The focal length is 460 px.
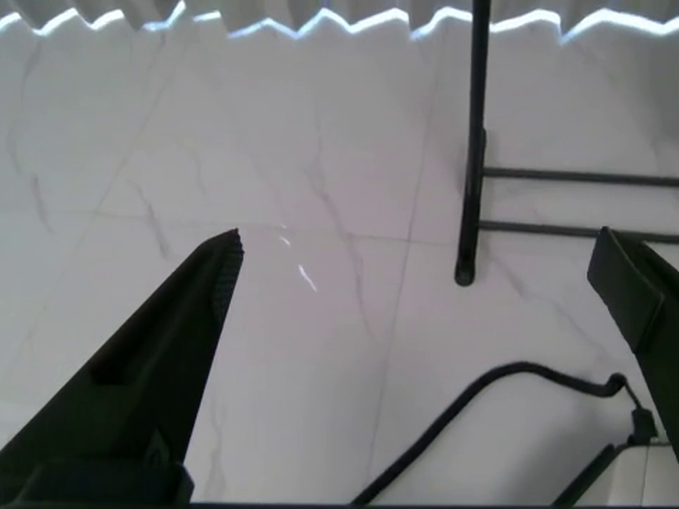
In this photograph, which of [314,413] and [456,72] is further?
[456,72]

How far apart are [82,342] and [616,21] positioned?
1520 millimetres

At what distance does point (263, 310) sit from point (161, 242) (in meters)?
0.31

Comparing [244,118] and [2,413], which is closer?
[2,413]

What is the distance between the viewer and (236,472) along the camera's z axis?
81.0cm

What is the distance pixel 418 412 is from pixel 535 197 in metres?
0.53

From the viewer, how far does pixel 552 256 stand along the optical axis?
90.5 cm

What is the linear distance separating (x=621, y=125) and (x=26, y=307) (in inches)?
55.48

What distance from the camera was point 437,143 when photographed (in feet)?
3.57

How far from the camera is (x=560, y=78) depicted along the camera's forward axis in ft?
3.67

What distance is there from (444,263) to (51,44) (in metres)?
1.45

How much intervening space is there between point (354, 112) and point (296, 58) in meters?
0.28

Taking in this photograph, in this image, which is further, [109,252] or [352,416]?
[109,252]

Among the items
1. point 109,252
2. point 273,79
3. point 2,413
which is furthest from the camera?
point 273,79

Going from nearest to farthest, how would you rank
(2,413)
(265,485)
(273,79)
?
1. (265,485)
2. (2,413)
3. (273,79)

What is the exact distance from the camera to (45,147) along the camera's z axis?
4.281ft

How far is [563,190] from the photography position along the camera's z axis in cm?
96.9

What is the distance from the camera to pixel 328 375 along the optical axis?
0.87m

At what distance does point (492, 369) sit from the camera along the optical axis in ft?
2.71

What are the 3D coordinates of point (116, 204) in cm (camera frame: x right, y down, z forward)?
(-54.0, -12.2, 116.2)

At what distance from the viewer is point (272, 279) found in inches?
39.00

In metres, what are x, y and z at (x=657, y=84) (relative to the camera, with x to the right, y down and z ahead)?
(0.775, -0.418, 1.055)

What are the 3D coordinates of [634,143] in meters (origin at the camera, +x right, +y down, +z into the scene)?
(0.672, -0.254, 0.992)
